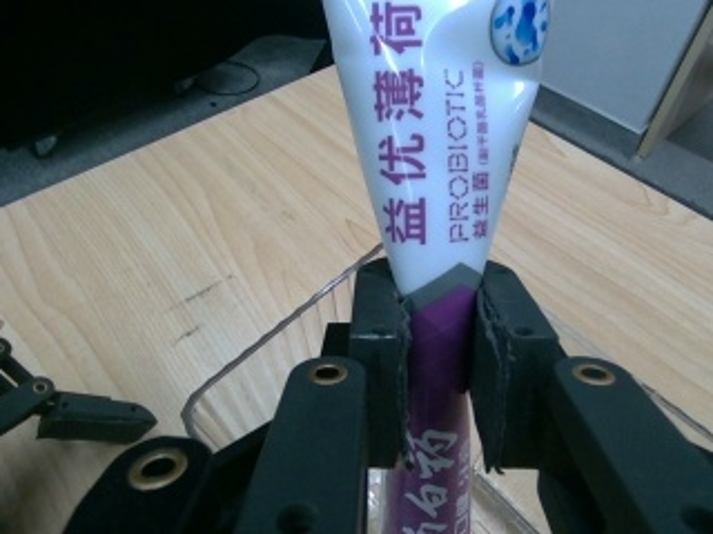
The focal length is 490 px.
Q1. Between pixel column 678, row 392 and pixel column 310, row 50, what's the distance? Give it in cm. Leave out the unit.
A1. 169.3

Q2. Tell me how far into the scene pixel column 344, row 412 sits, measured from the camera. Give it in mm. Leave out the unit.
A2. 62

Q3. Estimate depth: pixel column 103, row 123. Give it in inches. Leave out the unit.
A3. 56.2

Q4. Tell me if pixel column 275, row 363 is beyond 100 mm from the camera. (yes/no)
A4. Yes.

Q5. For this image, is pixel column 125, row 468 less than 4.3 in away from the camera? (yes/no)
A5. Yes.

